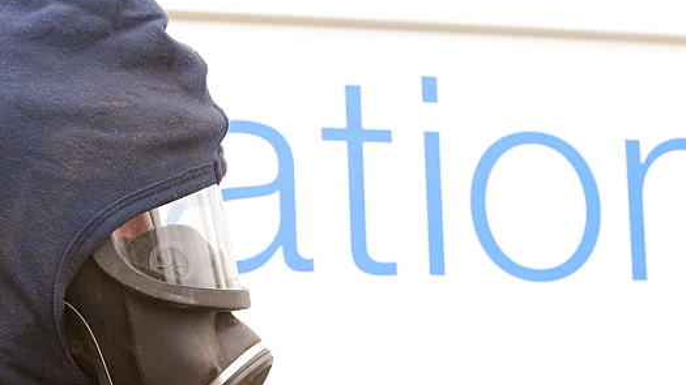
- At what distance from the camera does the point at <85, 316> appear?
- 125.6 cm.
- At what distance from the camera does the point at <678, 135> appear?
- 164.9 cm.
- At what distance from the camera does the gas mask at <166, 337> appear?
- 126.2 cm.
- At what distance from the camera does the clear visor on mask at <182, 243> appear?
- 126.3 cm.
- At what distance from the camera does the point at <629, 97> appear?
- 164.3 cm.
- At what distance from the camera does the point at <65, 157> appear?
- 122.0 cm.
